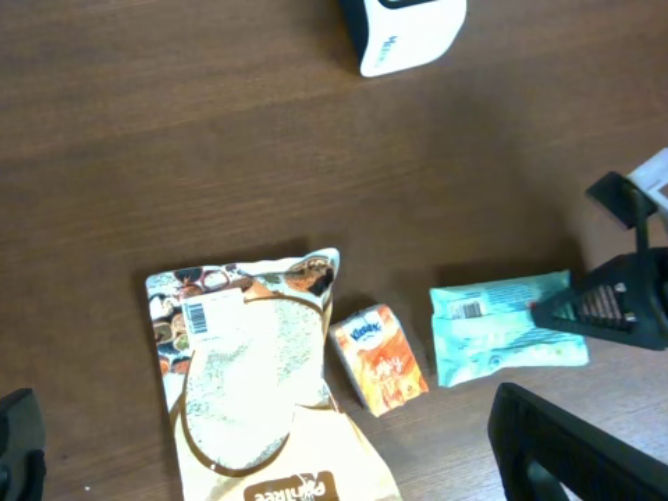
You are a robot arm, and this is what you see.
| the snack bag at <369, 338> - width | 5.3 cm |
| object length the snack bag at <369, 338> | 7.6 cm |
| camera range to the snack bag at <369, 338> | 34.9 cm |
